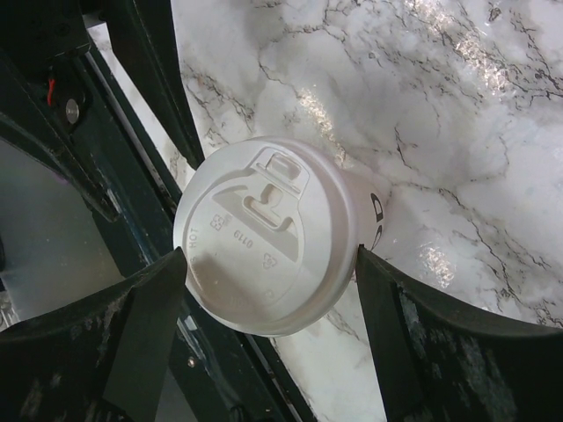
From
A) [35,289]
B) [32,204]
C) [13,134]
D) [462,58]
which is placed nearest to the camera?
[13,134]

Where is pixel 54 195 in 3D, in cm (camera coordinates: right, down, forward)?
(-33.4, -2.5, 49.9)

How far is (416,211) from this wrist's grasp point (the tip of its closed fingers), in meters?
0.123

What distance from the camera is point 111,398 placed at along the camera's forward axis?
84 millimetres

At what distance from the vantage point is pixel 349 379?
0.892 feet

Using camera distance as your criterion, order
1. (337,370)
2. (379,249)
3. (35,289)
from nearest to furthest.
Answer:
(379,249)
(337,370)
(35,289)

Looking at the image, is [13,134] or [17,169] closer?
[13,134]

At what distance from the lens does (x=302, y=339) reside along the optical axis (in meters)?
0.293

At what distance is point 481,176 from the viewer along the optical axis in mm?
203

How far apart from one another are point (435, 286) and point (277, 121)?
168 mm

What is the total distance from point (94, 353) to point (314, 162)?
10.0 cm

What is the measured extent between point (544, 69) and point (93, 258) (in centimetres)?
50.4

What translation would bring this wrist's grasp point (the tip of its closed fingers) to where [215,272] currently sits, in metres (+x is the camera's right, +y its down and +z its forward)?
(-0.024, 0.006, 0.002)

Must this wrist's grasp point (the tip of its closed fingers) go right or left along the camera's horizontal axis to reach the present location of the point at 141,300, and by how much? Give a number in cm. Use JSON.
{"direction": "left", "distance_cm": 3.6}

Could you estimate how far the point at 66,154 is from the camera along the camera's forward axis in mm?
124

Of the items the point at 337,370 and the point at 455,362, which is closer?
the point at 455,362

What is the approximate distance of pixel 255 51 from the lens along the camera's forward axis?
0.277 meters

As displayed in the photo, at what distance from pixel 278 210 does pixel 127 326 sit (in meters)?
0.072

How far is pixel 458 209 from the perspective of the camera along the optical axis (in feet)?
0.695

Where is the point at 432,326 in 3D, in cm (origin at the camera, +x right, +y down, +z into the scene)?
(3.2, 2.4, 7.3)

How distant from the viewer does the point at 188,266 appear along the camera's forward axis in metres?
0.156

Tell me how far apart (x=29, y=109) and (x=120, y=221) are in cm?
32.2

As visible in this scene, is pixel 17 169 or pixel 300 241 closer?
pixel 300 241

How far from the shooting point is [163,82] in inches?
5.40

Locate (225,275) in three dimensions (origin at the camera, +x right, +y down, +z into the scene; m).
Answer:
(-0.025, 0.027, 0.149)

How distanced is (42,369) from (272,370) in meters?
0.289

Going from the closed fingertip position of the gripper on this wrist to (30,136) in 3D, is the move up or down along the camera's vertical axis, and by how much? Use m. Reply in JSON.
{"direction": "up", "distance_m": 0.046}
